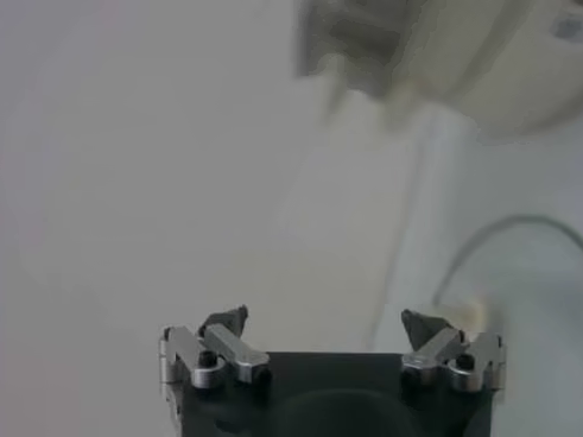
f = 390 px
range to the point at (x=179, y=216): 24.4 in
the point at (x=521, y=293) or the point at (x=384, y=323) farther away: the point at (x=384, y=323)
the point at (x=304, y=340) observed depth: 24.8 in
